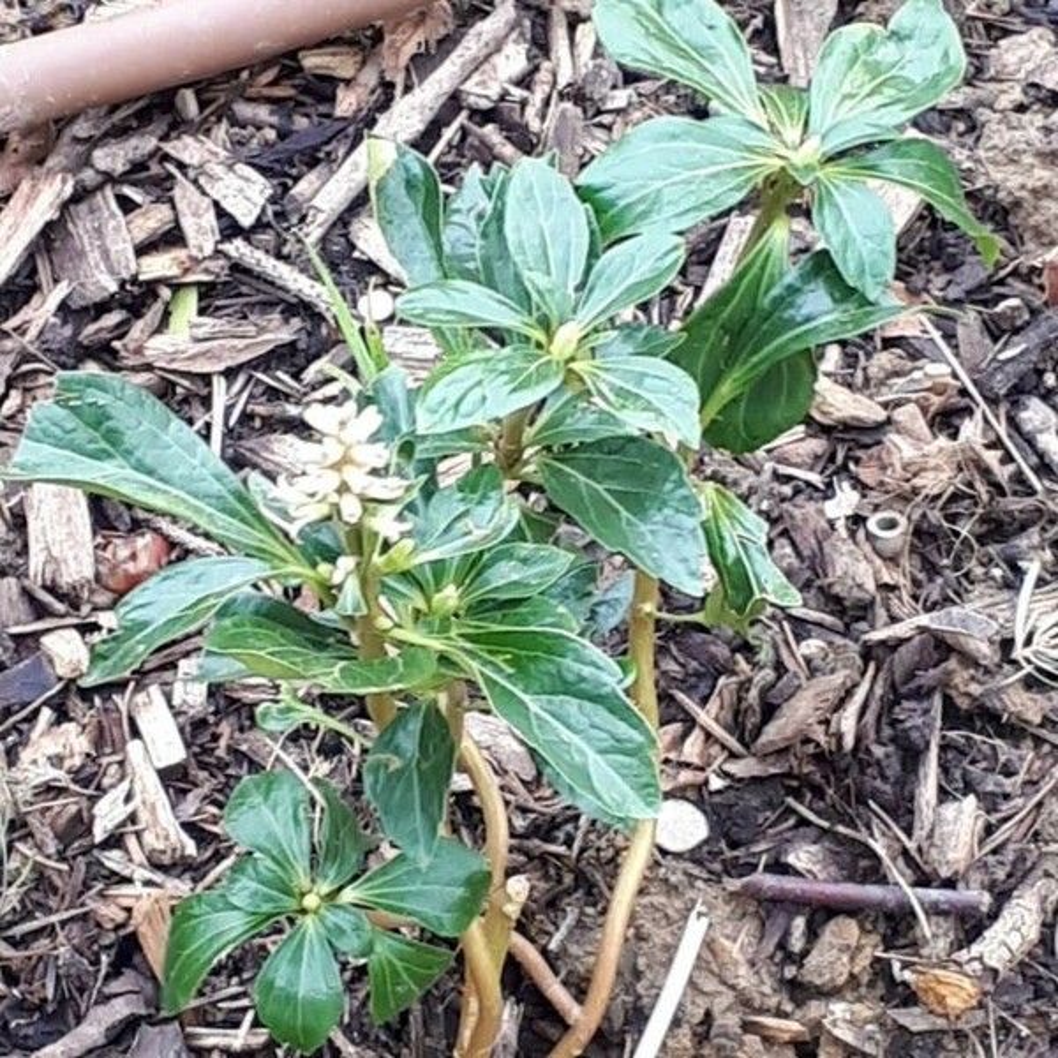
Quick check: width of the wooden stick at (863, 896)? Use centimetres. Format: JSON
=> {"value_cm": 0.7}
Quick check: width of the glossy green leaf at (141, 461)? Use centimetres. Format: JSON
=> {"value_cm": 2.2}
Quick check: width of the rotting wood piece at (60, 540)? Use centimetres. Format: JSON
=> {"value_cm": 1.9}
